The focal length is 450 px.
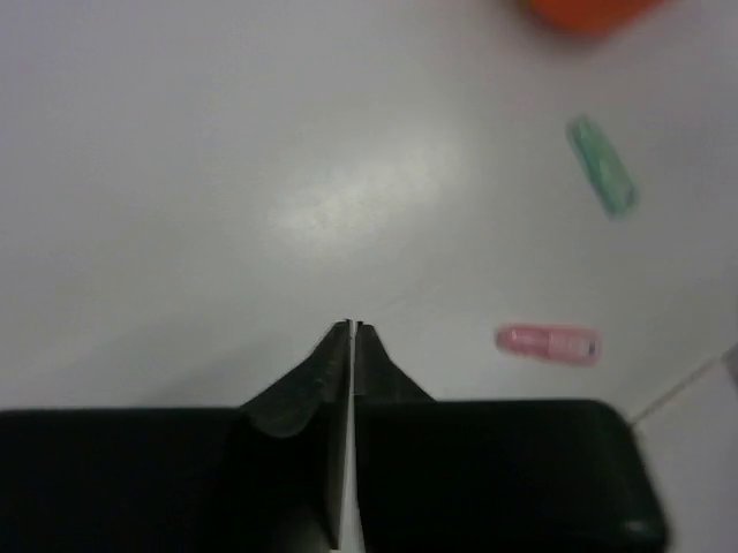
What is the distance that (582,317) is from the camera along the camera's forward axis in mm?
357

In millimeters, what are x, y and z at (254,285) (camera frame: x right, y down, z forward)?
(-77, 5, 293)

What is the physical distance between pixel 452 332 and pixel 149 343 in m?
0.203

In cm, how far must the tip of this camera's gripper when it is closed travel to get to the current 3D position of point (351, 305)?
16.1

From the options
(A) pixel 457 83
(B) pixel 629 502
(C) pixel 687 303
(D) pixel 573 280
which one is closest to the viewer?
(B) pixel 629 502

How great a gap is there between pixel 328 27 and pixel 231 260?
0.558 feet

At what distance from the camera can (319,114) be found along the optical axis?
302 millimetres

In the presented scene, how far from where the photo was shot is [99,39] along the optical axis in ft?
0.878

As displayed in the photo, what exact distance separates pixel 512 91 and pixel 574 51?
0.067m

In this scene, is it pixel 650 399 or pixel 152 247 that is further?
pixel 650 399

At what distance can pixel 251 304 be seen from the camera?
29.3cm

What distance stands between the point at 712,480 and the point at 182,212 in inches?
18.91

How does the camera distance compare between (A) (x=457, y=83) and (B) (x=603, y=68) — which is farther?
(B) (x=603, y=68)

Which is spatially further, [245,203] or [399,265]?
[399,265]

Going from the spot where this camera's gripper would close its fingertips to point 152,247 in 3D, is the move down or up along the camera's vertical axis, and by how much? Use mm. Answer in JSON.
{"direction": "up", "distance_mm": 37}

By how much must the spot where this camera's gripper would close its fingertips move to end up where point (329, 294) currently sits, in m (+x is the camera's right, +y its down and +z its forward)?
(-0.023, -0.007, 0.156)

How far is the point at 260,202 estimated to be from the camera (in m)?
0.293

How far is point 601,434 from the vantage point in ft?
0.108

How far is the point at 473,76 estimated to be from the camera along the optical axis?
330 mm

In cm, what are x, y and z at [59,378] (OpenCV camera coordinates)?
(-18.6, 6.0, 26.6)

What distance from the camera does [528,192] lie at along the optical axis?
13.52 inches

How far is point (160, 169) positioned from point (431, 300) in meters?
0.198

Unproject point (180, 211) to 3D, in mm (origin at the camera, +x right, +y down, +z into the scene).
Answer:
(-120, -41, 281)

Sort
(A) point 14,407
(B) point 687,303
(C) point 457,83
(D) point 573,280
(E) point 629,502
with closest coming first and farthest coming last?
(E) point 629,502 < (A) point 14,407 < (C) point 457,83 < (D) point 573,280 < (B) point 687,303

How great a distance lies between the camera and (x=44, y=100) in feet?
0.857

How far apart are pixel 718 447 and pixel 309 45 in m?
0.468

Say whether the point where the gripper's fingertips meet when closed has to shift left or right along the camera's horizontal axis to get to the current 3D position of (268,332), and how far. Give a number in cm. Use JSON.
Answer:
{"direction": "left", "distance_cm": 6.2}
